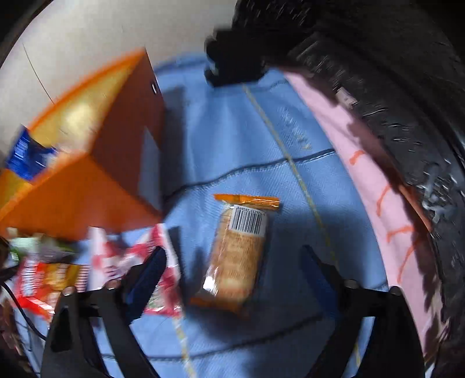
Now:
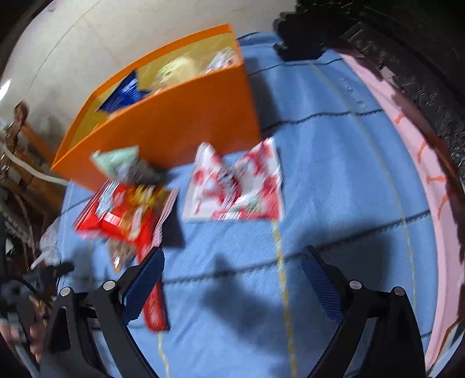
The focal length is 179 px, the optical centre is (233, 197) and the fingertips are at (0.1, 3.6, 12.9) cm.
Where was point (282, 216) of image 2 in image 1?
[184, 314]
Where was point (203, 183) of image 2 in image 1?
[101, 267]
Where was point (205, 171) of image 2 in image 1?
[101, 257]
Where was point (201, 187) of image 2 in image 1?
[101, 271]
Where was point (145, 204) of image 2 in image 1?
[59, 287]
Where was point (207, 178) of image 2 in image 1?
[104, 263]
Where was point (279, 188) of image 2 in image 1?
[178, 282]
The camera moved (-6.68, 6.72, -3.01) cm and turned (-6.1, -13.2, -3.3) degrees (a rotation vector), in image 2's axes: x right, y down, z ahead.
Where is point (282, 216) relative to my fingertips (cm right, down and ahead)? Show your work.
In image 1: (184, 314)
Lens distortion: too large to triangulate
Depth ≈ 17.6 cm
Right of the camera ≈ 5.0 cm
Down from the camera ≈ 1.9 cm
Offset = (right, down, depth) - fingertips = (5.0, 1.9, 17.6) - (0.1, 3.6, 12.9) = (4.9, -1.7, 4.7) cm
Is that point where the fingertips would close? no
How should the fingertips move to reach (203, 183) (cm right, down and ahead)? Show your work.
In image 1: (101, 267)
Lens distortion: too large to triangulate
Depth ≈ 19.1 cm
Right of the camera = (x - centre x) * depth / focal length = (203 - 233) * 19.1 / 179 = -3.2 cm
Down from the camera = (y - centre y) * depth / focal length = (183 - 197) * 19.1 / 179 = -1.5 cm
Offset = (right, down, depth) - fingertips = (-3.2, -1.5, 19.1) - (0.1, 3.6, 12.9) = (-3.3, -5.1, 6.2) cm
Is that point where the fingertips would close? no
